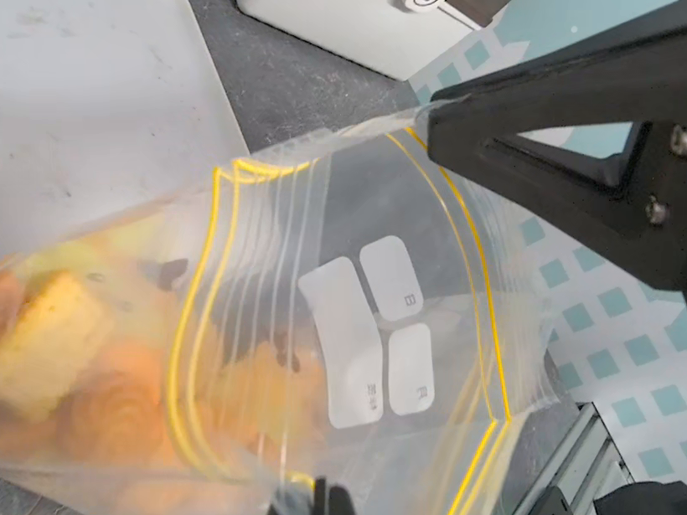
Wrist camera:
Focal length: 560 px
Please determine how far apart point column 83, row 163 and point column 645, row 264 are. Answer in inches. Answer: Estimated: 11.9 inches.
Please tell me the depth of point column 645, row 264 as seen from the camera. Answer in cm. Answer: Maybe 16.7 centimeters.
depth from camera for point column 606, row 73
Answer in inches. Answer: Point column 606, row 73 sits about 5.8 inches away.
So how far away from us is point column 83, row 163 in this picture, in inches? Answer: Point column 83, row 163 sits about 13.2 inches away.
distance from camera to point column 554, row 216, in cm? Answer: Roughly 17.2 centimeters from the viewpoint.
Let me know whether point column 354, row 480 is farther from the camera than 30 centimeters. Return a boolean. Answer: false
